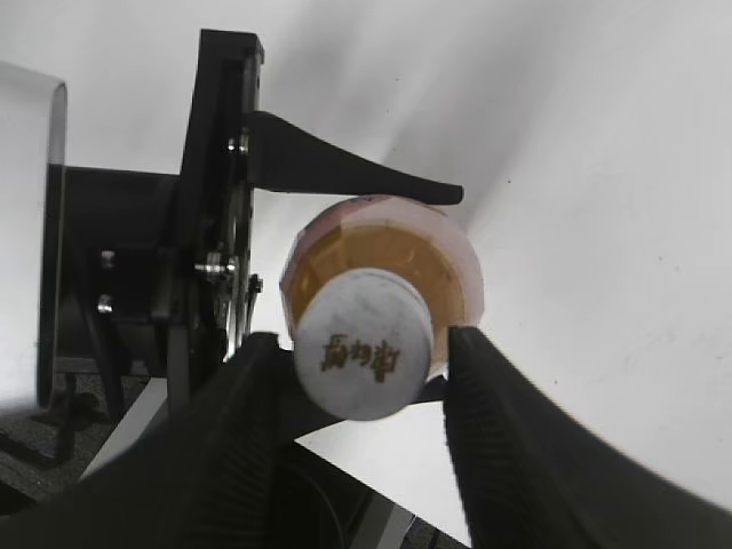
Find the cap and give the pixel.
(364, 358)

